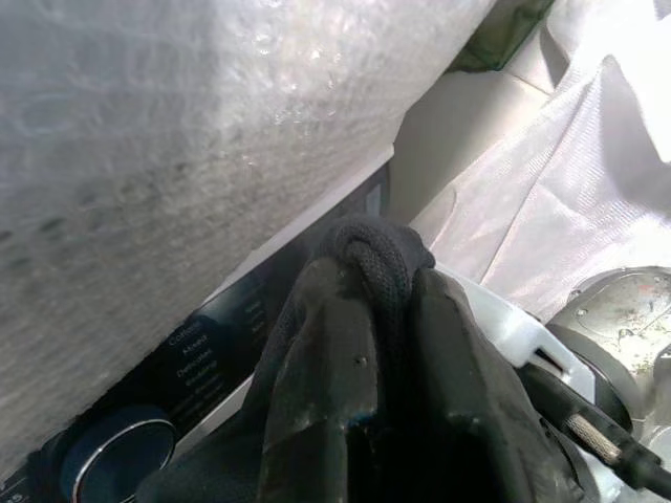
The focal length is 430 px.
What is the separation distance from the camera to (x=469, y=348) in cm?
6.5

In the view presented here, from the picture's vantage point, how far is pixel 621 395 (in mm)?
152

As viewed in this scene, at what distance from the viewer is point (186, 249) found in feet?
0.391

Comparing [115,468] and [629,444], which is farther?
[115,468]

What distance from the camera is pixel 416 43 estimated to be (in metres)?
0.146

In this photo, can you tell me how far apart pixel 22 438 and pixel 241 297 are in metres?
0.141

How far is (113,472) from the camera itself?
205 mm

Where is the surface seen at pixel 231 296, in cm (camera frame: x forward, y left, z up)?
(25.5, 6.6, -2.7)

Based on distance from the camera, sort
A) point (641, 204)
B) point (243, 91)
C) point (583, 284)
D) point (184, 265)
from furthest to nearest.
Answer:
point (641, 204) > point (583, 284) > point (184, 265) > point (243, 91)

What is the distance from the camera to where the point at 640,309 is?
0.163 meters

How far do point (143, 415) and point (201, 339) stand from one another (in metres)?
0.049

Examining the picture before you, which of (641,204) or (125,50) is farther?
(641,204)

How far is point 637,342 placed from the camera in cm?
15.6

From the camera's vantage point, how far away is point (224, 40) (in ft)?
0.259

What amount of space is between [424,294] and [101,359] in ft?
0.348

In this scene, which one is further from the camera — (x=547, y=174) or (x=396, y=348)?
(x=547, y=174)

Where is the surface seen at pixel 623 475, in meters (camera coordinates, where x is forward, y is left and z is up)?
(0.094, -0.062, -0.050)

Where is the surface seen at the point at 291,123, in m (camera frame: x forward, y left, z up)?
(0.114, 0.013, 0.034)

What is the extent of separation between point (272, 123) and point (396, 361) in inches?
2.65

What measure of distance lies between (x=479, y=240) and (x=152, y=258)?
1.206ft

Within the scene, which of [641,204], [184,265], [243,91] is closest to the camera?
[243,91]

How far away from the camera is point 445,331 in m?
0.067
